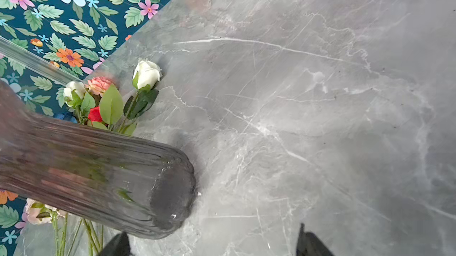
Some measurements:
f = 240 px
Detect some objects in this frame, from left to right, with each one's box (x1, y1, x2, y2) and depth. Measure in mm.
pink rose: [23, 198, 51, 225]; 506 mm
white rose: [64, 81, 85, 100]; 550 mm
pink rose: [87, 77, 113, 96]; 546 mm
white rose: [133, 59, 161, 89]; 437 mm

